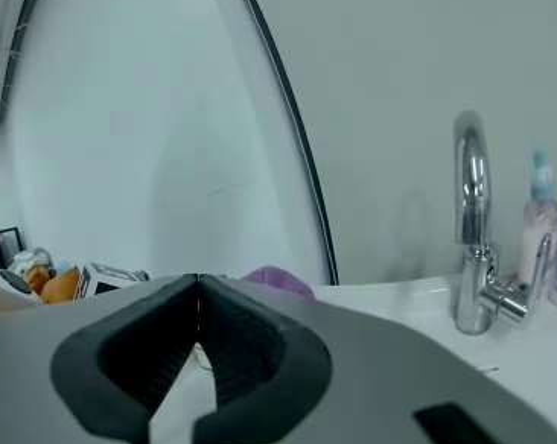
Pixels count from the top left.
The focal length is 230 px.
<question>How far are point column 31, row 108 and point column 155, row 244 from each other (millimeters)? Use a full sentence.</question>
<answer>distance from point column 31, row 108 to point column 155, row 244 is roughly 1513 mm</answer>
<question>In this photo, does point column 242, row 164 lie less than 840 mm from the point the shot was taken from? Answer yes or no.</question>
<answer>yes</answer>
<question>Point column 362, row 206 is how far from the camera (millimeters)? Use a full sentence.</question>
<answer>The camera's distance to point column 362, row 206 comes out to 511 mm.</answer>
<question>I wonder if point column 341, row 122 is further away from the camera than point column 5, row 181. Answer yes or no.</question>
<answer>no</answer>
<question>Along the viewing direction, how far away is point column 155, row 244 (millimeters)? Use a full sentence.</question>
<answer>The camera's distance to point column 155, row 244 comes out to 556 mm.</answer>
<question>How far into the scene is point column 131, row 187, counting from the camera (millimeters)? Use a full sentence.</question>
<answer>The camera sees point column 131, row 187 at a depth of 535 mm.</answer>
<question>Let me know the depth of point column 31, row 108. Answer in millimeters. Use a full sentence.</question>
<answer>Point column 31, row 108 lies at roughly 815 mm from the camera.</answer>
